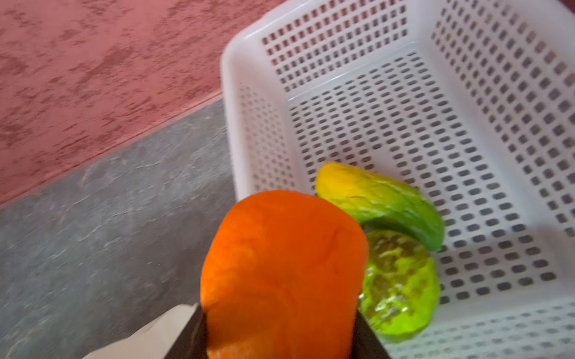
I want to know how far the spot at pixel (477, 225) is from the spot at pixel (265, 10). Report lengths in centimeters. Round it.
roughly 34cm

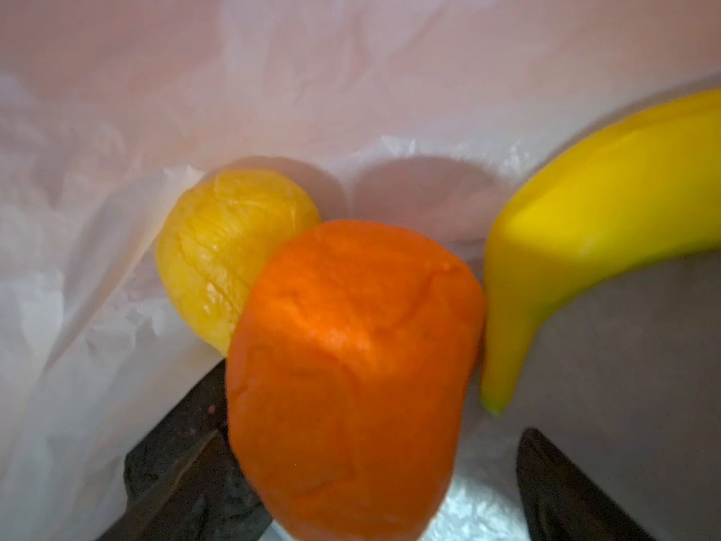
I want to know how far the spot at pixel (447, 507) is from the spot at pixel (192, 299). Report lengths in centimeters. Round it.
roughly 10cm

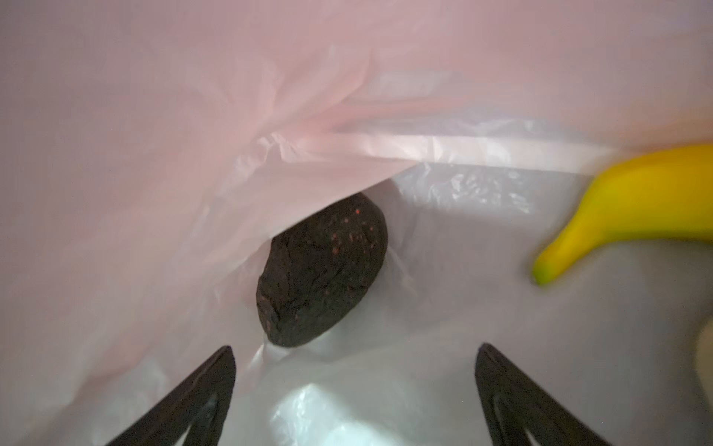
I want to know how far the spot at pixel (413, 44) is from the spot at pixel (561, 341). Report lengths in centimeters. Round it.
roughly 18cm

